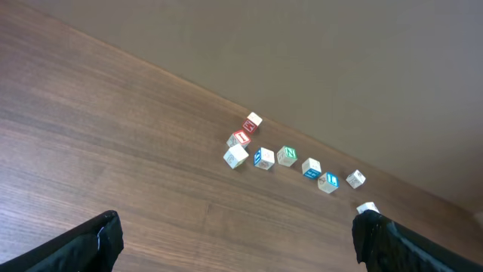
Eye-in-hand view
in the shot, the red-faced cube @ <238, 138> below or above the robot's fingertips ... above
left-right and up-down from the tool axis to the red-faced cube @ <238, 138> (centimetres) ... left 0.8; down 14.4
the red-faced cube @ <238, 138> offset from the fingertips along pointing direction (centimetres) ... 36.0
